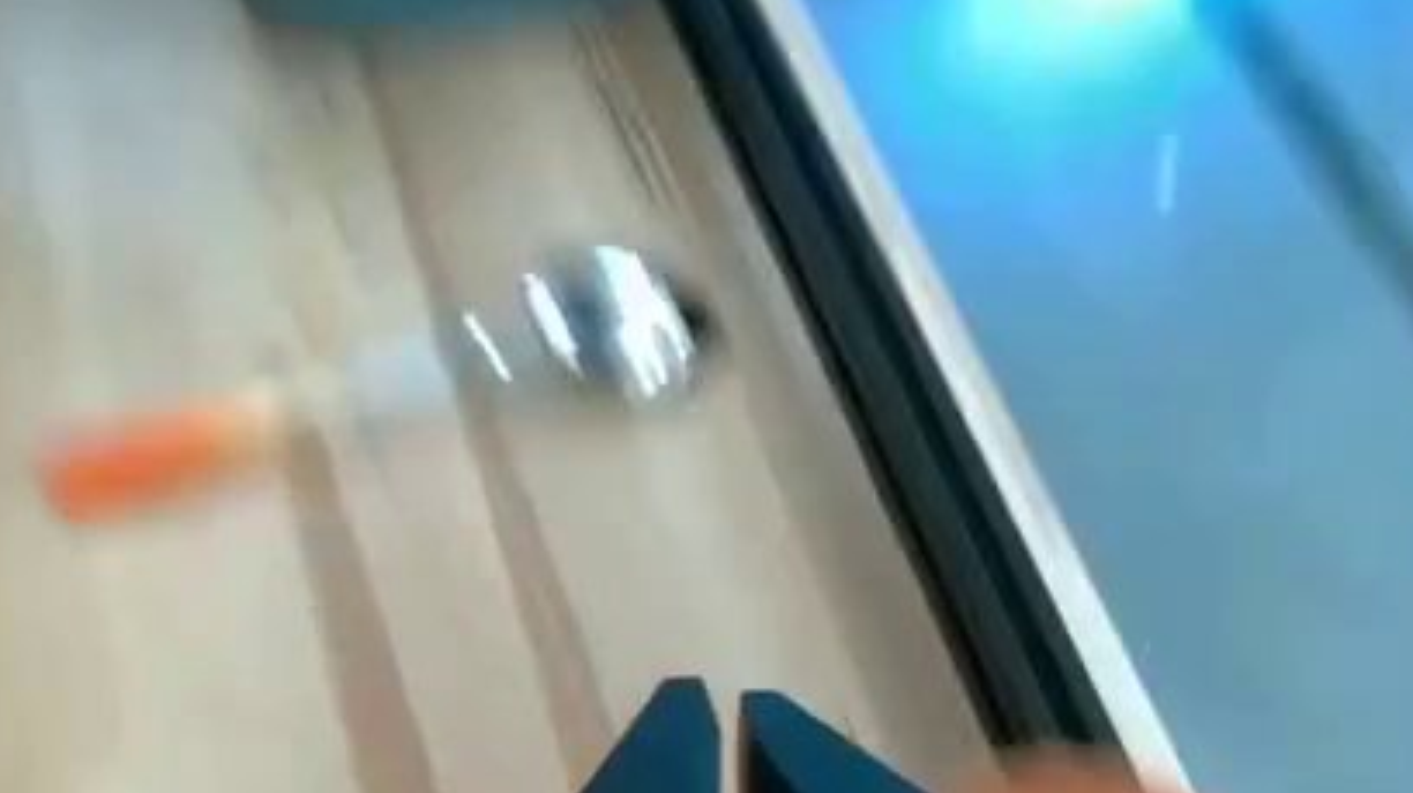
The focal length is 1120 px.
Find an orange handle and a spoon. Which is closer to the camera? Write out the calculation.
Orange handle: pixel (157, 455), depth ≈ 26.1 cm
Spoon: pixel (597, 341), depth ≈ 29.4 cm
Compare the depths: 26.1 < 29.4
Closer to the camera: orange handle
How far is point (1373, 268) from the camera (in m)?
1.524
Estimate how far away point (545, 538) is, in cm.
26.9
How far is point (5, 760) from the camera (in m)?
0.233
